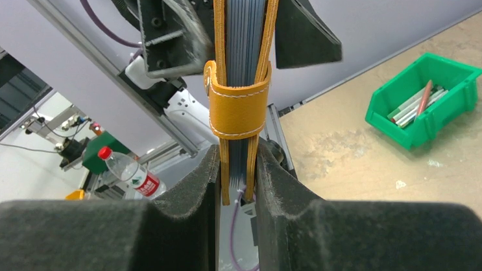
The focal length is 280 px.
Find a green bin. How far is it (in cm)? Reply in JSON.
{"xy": [451, 74], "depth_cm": 53.8}
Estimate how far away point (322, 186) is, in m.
0.60
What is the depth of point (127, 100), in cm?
92.8
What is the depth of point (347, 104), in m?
0.71
